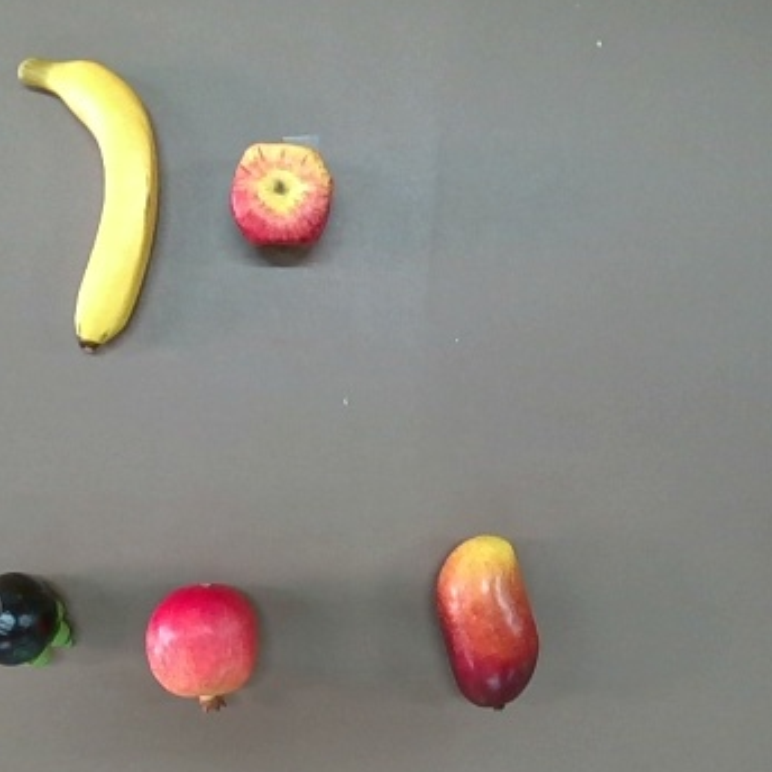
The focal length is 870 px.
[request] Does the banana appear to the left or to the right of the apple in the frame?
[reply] left
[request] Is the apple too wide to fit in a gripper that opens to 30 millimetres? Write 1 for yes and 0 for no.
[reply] 1
